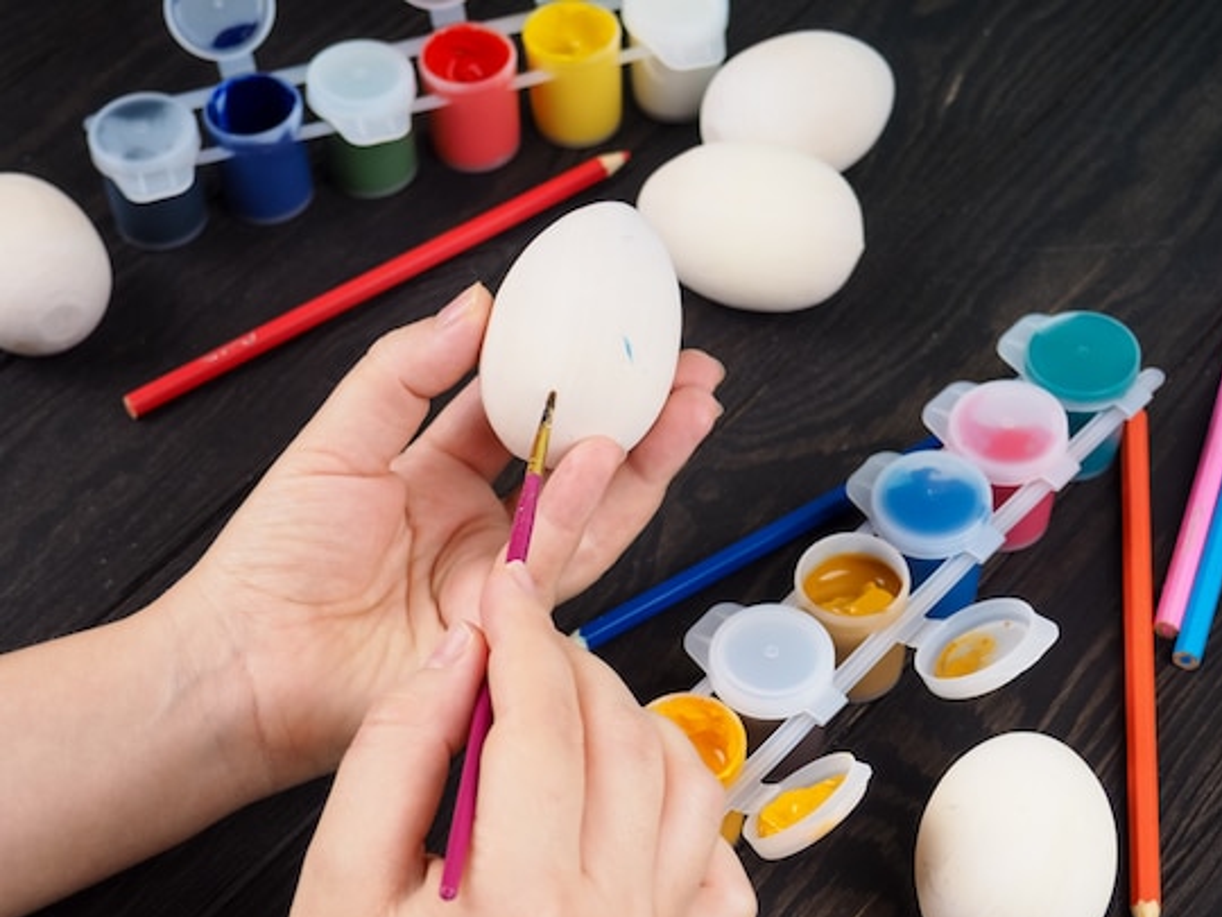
1. Tell me if the white egg at pixel (584,333) would slide into a 0.04 meters opening without touching the sides. (Y/N)
N
2. The set of gouache paint jar at pixel (906,576) is how far from the camera? (Unit: meters) Use a full sentence.
The camera's distance to the set of gouache paint jar at pixel (906,576) comes out to 0.780 meters.
3. Which is closer to the camera if you compare the paint brush at pixel (485,691) and the colored pencil at pixel (1141,678)? Use a full sentence.
Looking at the paint brush at pixel (485,691) and the colored pencil at pixel (1141,678), the camera sits closer to the paint brush.
4. Looking at this picture, how long is the white egg at pixel (584,333)? (Unit: meters) Use a full sentence.
The estimate for the length of the white egg at pixel (584,333) is 0.071 meters.
5. From this vantage point, how far off is the white egg at pixel (584,333)? (Unit: meters) Use a full sentence.
Measured from the camera, the white egg at pixel (584,333) is 0.710 meters away.
